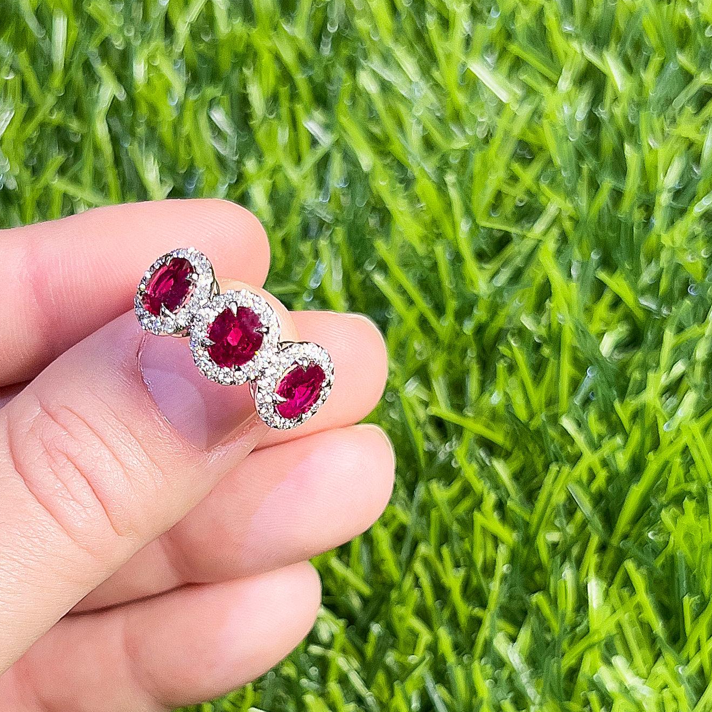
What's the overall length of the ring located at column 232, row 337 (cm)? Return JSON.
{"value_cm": 2.1}

